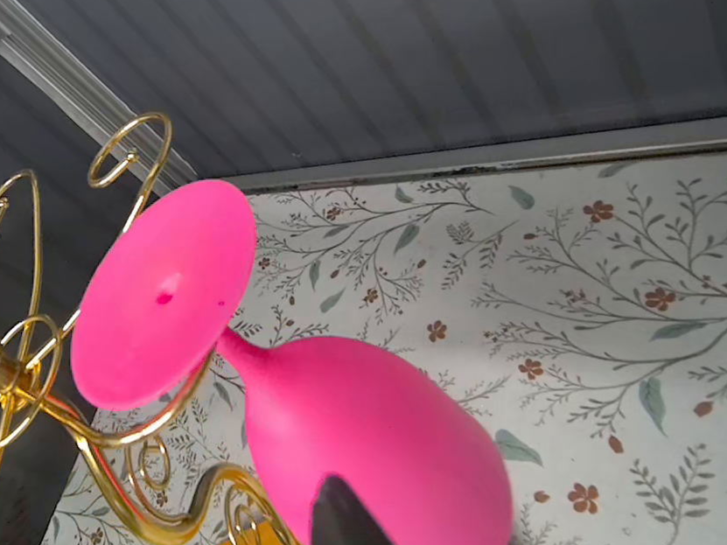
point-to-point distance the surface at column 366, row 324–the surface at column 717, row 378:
23.7cm
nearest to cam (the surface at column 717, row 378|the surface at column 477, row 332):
the surface at column 717, row 378
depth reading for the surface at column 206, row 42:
57.4cm
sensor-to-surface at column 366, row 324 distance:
57.5cm
